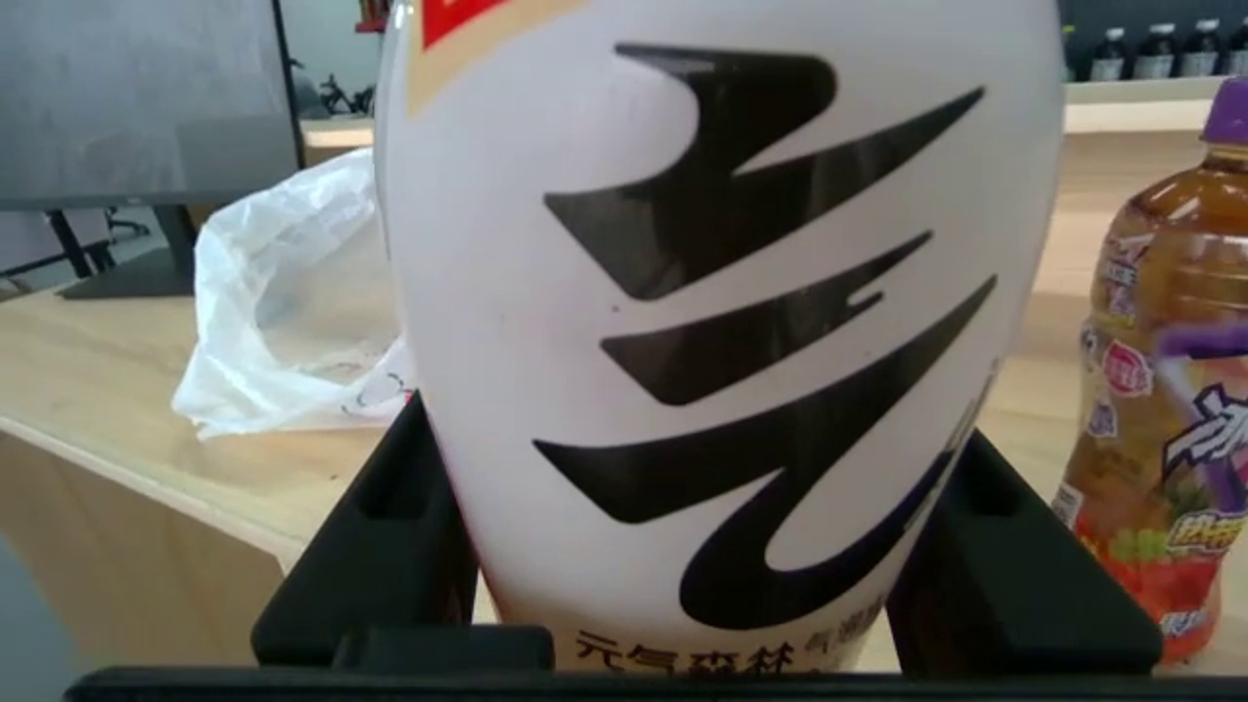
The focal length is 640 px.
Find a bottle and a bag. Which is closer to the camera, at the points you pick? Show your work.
Bottle: at (712, 285), depth ≈ 5.6 cm
Bag: at (293, 303), depth ≈ 65.8 cm
Comparison: 5.6 < 65.8
Closer: bottle
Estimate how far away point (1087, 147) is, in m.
0.500
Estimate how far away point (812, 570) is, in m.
0.073
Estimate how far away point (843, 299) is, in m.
0.058
